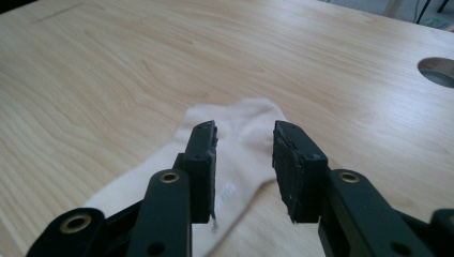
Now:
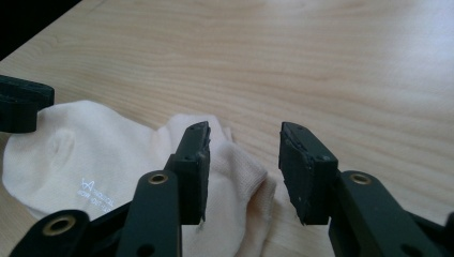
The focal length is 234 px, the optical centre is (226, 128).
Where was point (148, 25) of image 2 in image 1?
[82, 71]
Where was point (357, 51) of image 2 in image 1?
[263, 213]
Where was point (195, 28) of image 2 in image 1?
[125, 99]
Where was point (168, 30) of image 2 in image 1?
[98, 89]
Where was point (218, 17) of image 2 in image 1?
[154, 94]
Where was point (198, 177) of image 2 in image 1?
on the gripper
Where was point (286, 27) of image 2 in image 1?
hidden
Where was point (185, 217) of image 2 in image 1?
on the gripper
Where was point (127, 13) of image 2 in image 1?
[71, 43]
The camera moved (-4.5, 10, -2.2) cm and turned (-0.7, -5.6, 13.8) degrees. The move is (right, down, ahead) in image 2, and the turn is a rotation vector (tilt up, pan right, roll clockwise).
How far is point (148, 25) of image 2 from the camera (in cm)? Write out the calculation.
Same point in image 1: (82, 71)
Lens distortion: small
With the camera's turn undone = (82, 71) rotated by (0.7, 5.6, -13.8) degrees = (102, 103)
Parallax in y = 103 - 25 = 78 px
Pixels from centre = 103 - 128 = -25 px
Depth = (focal length × move down - pixels from centre × move ahead) / parallax = (234 × 10 - (-25) × (-2.2)) / 78 = (2340 - 55) / 78 = 2285 / 78 = 29.3 cm
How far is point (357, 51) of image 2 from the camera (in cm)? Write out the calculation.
Same point in image 1: (263, 213)
Lens distortion: small
With the camera's turn undone = (263, 213) rotated by (0.7, 5.6, -13.8) degrees = (306, 198)
Parallax in y = 198 - 51 = 147 px
Pixels from centre = 198 - 128 = 70 px
Depth = (focal length × move down - pixels from centre × move ahead) / parallax = (234 × 10 - 70 × (-2.2)) / 147 = (2340 - (-154)) / 147 = 2494 / 147 = 17.0 cm
